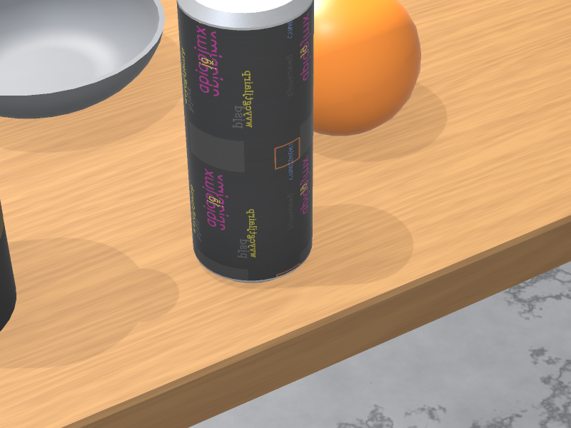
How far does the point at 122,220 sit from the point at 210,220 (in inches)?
2.74

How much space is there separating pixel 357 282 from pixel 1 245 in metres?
0.152

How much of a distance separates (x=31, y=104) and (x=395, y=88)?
0.173m

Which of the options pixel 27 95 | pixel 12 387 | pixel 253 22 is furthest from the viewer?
pixel 27 95

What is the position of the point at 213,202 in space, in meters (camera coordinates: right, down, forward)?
(-0.030, -0.005, 0.548)

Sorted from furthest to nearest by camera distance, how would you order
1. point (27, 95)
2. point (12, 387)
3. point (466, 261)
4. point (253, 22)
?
point (27, 95), point (466, 261), point (12, 387), point (253, 22)

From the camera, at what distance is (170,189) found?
627 mm

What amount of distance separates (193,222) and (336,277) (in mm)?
67

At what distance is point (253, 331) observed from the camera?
0.551 meters

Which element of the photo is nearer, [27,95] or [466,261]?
[466,261]

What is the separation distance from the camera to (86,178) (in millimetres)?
634

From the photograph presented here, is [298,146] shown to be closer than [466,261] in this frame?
Yes

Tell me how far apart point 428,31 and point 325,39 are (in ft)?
0.466

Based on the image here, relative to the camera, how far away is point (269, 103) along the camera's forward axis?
0.513 metres

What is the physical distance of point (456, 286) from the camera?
1.938ft

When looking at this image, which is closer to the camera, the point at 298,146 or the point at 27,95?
the point at 298,146

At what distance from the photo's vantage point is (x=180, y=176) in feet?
2.083

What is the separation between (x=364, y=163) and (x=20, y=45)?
0.211 m

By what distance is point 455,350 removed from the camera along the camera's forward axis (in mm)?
1504

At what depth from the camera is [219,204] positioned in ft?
1.792

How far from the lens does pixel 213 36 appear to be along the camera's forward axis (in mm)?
496

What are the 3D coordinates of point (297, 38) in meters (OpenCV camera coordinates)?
(0.004, -0.067, 0.503)

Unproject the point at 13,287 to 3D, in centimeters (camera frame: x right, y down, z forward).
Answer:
(-11.5, 3.1, 56.3)
